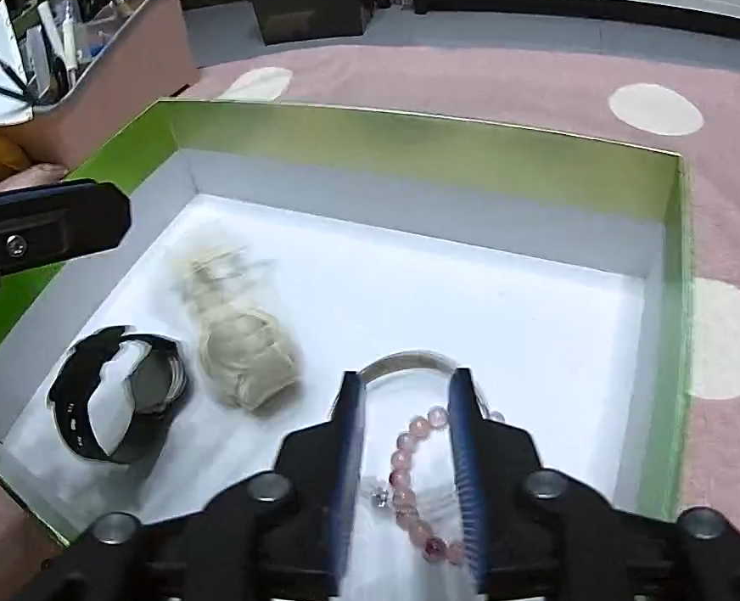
Tell me the distance from the viewpoint to pixel (x=200, y=524). I need it in inches.
Answer:
Around 2.9 in
Please report the distance between the lens and pixel (x=177, y=210). I need it in inches.
Answer:
Around 12.2 in
Camera-wise, pixel (x=598, y=41) or pixel (x=277, y=46), which is closer?
Answer:
Pixel (x=598, y=41)
Which is the more faraway one, pixel (x=214, y=119) or pixel (x=571, y=191)?
Answer:
Pixel (x=214, y=119)
Estimate depth: pixel (x=367, y=175). I need it in inches.
Answer:
Around 9.8 in
Distance between pixel (x=177, y=210) and pixel (x=277, y=46) please
I need it in inches.
Answer:
Around 60.7 in
